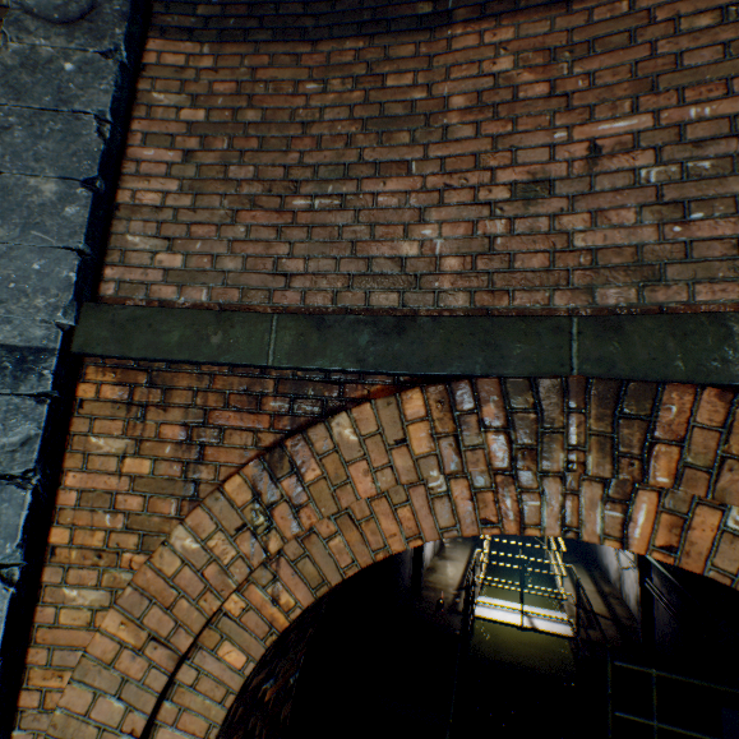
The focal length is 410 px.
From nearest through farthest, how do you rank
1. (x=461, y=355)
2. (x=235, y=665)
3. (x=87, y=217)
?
(x=461, y=355) → (x=235, y=665) → (x=87, y=217)

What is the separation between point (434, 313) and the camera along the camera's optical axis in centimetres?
201

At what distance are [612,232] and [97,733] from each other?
3.17m

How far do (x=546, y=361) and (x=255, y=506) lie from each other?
1.45 m

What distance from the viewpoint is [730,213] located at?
1.67m

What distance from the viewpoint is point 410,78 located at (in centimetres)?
223

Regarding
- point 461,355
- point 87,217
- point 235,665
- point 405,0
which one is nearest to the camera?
point 461,355

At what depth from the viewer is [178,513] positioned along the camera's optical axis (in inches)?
81.7

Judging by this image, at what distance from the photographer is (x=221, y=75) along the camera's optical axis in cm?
241

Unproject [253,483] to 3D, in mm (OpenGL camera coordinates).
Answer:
(-540, -526, -1914)

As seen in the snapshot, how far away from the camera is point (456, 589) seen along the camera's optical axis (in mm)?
9648

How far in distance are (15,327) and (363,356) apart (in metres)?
1.72

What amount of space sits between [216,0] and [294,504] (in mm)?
3054

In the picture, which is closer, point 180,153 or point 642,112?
point 642,112

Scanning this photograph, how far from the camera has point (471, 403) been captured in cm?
177

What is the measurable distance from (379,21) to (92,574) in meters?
3.39

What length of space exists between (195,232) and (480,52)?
1.84 meters

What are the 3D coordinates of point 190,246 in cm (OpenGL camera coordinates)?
(-100, 69, -227)

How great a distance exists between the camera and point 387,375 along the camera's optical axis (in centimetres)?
202

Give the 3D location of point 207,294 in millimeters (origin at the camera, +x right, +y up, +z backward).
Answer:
(-887, 414, -2223)

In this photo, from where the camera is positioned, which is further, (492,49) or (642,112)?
(492,49)

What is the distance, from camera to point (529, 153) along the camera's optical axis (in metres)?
2.00

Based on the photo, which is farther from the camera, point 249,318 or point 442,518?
point 249,318
